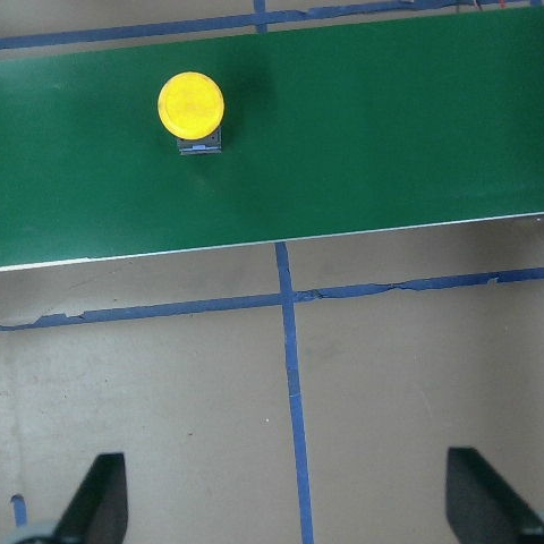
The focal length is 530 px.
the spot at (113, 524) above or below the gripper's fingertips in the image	below
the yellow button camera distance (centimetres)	33.2
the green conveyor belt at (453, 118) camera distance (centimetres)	38.0
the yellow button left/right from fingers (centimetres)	4.6 to the left
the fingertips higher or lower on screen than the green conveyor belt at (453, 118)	lower
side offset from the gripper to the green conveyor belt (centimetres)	13.9 to the right
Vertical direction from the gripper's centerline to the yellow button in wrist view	up
